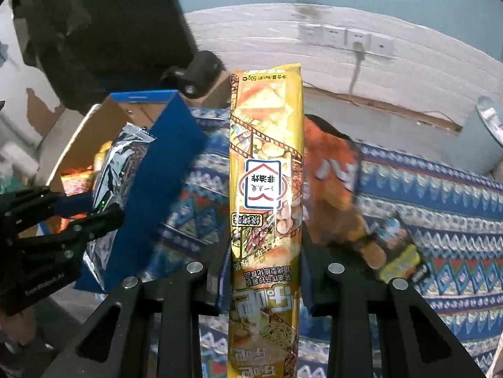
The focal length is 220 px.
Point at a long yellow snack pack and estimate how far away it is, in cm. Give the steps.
Position in the image: (267, 105)
Endpoints: (230, 232), (300, 233)
Span in the image = √((300 - 230)² + (233 - 232)²) = 70 px
Actual span ≈ 3.3 cm
Distance = focal length × actual span / span in the image = 220 × 3.3 / 70 = 10.4 cm
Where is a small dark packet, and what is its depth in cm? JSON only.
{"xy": [390, 251], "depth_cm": 22.0}
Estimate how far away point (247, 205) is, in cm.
10.0
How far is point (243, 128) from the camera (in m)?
0.106
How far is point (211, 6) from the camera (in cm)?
66.1
